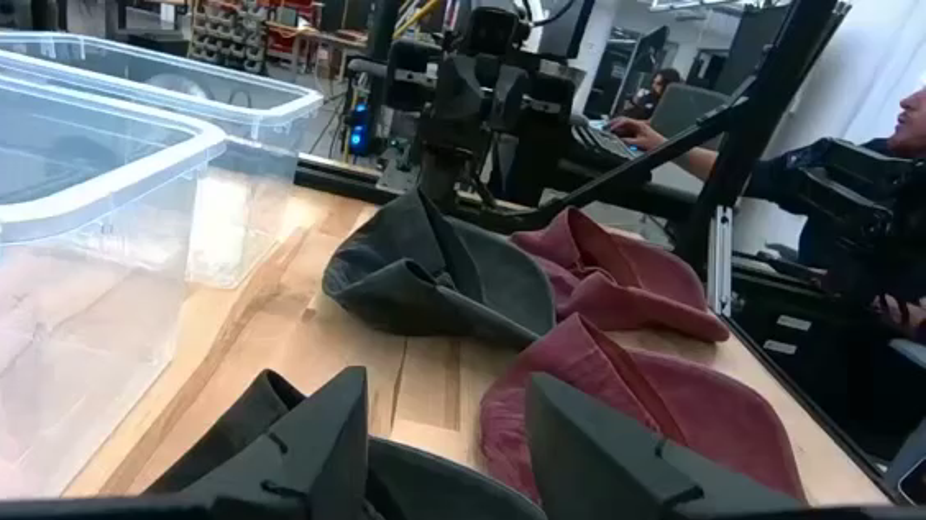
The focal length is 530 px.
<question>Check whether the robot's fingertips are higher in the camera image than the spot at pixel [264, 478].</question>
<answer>Yes.</answer>
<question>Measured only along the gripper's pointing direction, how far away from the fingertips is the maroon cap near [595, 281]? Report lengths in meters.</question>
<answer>Along the tool axis, the maroon cap near [595, 281] sits beyond the tool tip by 0.352 m.</answer>
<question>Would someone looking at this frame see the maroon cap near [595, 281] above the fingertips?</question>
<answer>Yes.</answer>
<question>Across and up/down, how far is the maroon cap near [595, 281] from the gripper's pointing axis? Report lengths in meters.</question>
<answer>In gripper coordinates, pointing the fingers straight at the maroon cap near [595, 281] calls for a shift of 0.157 m right and 0.090 m down.</answer>
